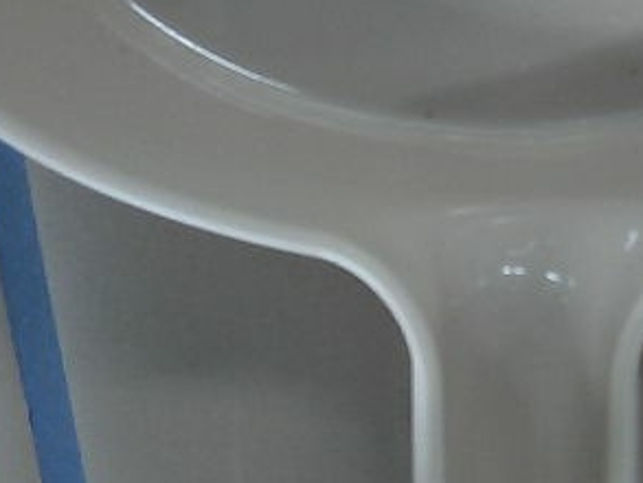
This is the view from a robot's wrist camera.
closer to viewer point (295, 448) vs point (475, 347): Point (475, 347).
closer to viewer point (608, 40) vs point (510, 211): Point (510, 211).
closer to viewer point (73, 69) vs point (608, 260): Point (608, 260).
